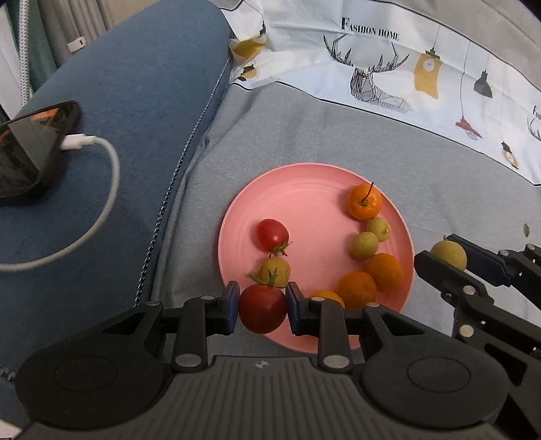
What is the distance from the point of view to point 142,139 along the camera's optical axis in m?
0.185

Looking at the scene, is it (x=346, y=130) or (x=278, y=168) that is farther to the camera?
(x=346, y=130)

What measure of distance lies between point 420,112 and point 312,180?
12.14 inches

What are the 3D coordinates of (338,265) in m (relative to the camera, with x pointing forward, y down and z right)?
(0.245, 0.039, 0.075)

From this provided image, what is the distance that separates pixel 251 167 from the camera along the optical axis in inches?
11.22

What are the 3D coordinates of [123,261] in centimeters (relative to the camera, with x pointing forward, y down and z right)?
(17.1, 2.7, -10.8)

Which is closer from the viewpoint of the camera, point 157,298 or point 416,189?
point 157,298

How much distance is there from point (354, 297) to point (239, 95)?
0.338 meters

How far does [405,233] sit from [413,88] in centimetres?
37.1

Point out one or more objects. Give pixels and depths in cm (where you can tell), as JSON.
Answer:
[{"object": "dark phone", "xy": [30, 142]}, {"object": "dark red tomato", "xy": [263, 308], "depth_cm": 12.5}, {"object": "pink plate", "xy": [304, 189], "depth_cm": 27.8}, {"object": "yellow tomato", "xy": [276, 268]}, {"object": "blue armrest", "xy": [135, 84], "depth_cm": 18.0}, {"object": "grey cloth", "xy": [304, 135], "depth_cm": 32.8}]

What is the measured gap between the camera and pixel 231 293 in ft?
0.401

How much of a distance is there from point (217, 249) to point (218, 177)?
0.084 meters

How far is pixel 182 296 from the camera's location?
0.672ft

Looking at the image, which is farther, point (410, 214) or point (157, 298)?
point (410, 214)

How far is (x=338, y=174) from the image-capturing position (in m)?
0.277

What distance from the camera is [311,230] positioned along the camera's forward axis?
0.261m

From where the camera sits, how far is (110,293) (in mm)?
153

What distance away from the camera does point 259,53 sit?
421 millimetres
